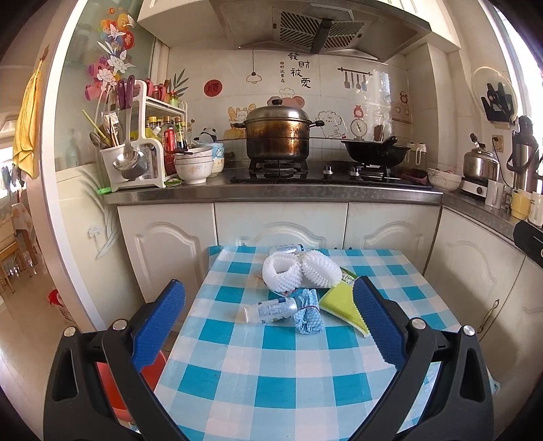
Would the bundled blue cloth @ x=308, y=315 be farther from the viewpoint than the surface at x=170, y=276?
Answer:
No
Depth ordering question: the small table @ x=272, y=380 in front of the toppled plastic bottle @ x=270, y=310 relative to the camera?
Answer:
Yes
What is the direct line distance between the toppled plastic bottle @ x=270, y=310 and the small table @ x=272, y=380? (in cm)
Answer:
Around 12.9 cm
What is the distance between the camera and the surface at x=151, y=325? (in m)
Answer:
Around 0.071 m
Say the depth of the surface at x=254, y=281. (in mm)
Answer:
Around 487 mm
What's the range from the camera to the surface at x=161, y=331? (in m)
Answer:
Around 0.078 m
